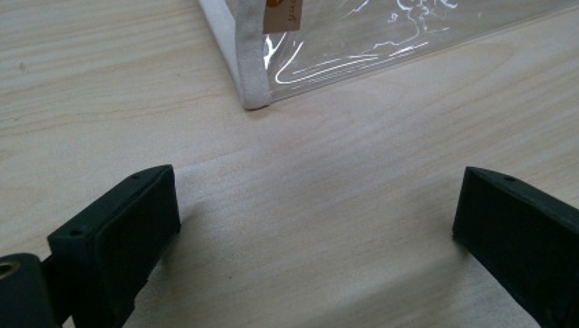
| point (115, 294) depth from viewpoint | 6 centimeters |
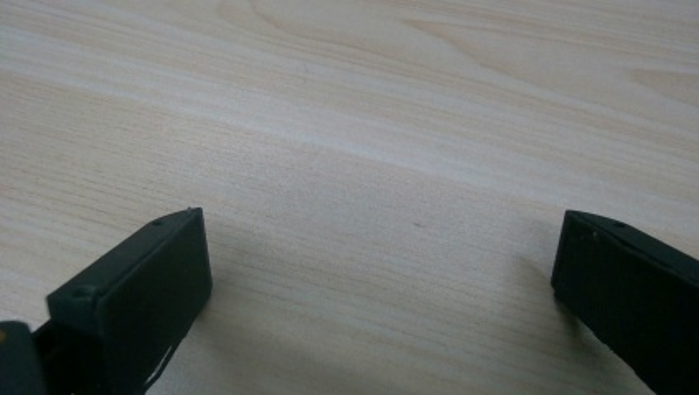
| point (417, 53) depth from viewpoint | 14 centimeters |
